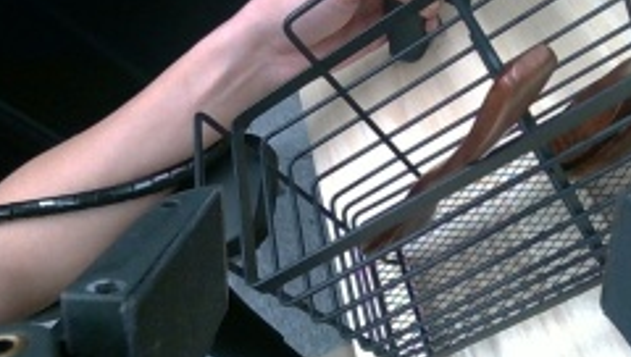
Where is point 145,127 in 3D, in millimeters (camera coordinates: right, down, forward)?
(-101, -31, 353)

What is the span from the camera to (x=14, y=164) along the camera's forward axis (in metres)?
1.111

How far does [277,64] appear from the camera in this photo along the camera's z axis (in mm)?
341

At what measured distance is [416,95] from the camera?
0.357 m

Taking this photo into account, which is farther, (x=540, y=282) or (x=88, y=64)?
(x=88, y=64)

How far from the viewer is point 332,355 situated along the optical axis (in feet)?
1.426

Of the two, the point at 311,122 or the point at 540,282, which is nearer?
the point at 540,282

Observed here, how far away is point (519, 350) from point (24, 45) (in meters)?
1.122

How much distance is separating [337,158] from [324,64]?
0.163m

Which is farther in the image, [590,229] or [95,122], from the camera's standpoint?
[95,122]

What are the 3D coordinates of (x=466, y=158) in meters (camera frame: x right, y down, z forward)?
(0.040, -0.005, 0.147)

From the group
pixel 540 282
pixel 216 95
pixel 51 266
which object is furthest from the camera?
pixel 51 266

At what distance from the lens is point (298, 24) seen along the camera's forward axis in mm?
322

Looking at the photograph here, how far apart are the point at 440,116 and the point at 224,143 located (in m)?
0.137

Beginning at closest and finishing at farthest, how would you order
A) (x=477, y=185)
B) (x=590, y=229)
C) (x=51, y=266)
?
1. (x=590, y=229)
2. (x=477, y=185)
3. (x=51, y=266)

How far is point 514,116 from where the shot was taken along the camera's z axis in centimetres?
12.5

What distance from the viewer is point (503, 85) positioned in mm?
113

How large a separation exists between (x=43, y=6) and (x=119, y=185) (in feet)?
3.035

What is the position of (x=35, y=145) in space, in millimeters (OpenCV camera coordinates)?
(-528, -63, 1124)

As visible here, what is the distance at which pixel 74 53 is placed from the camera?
118.3cm

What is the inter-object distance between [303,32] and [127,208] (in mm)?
155

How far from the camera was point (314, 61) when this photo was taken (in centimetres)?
21.0

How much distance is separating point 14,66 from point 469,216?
105.7cm
